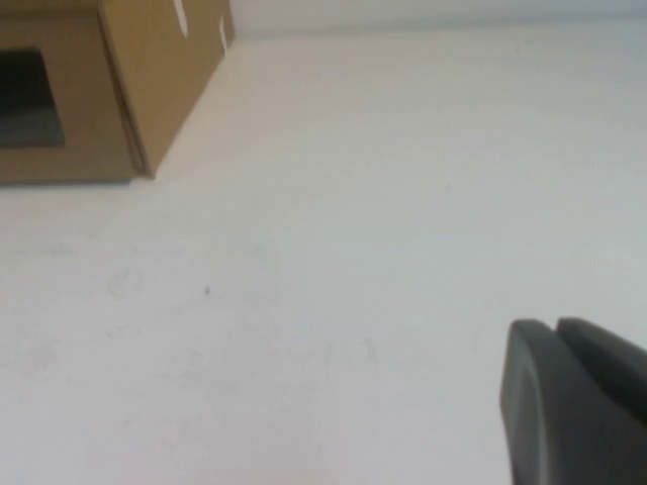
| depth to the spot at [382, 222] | 39 cm |
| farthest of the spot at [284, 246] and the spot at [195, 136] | the spot at [195, 136] |
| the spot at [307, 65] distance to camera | 63 cm |
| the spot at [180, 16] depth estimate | 52 cm |
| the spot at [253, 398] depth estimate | 28 cm |
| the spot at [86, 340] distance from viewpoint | 32 cm |
